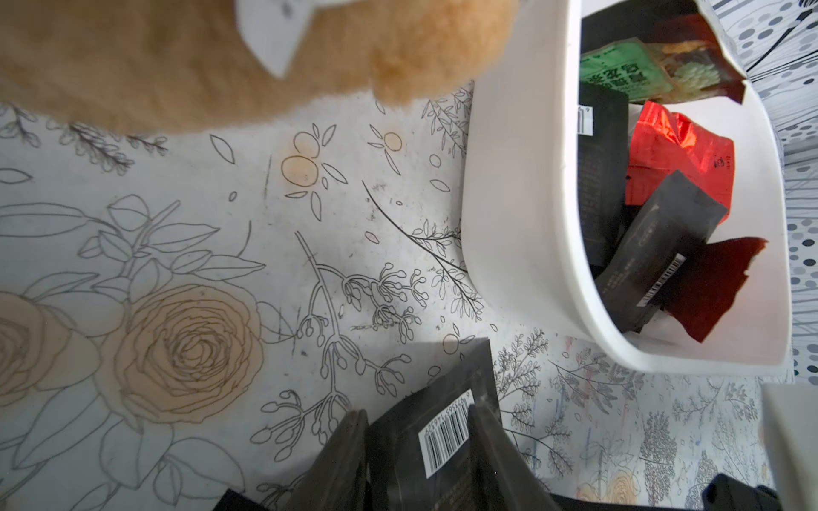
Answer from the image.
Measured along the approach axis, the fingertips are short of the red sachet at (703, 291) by 0.07 meters.
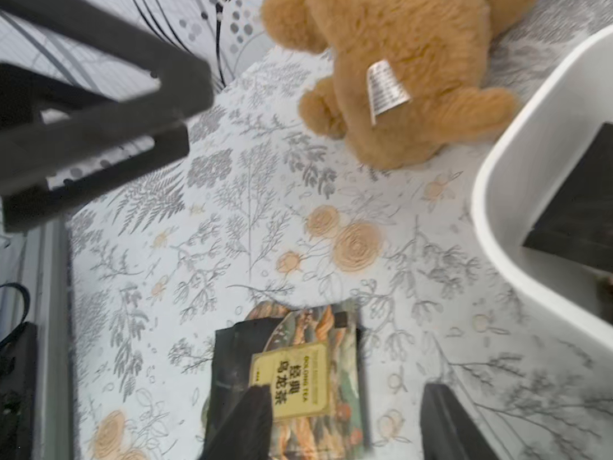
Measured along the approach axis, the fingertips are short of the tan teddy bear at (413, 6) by 0.17 meters.
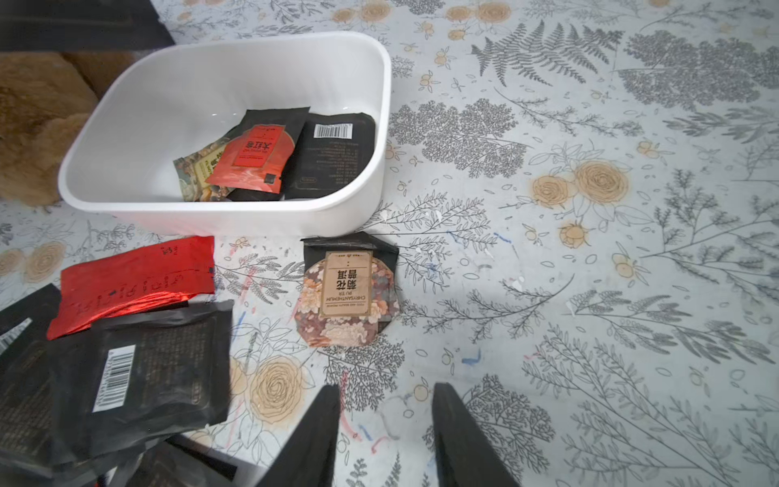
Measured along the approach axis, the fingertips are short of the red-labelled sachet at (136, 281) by 0.10 meters.
